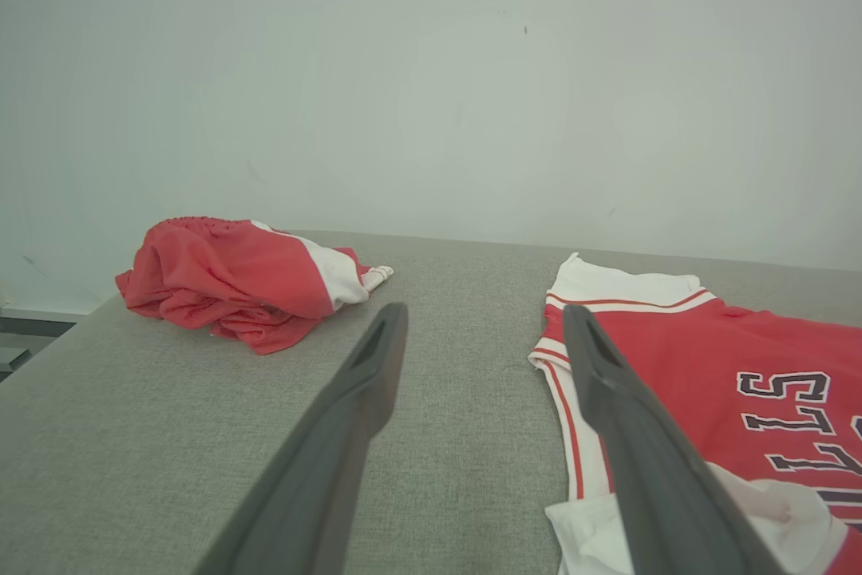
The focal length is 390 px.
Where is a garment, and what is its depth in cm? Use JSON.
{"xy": [234, 276], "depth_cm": 26.2}
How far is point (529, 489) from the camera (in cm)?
20.8
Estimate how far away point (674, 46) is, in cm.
53.6
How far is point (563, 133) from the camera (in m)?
0.593
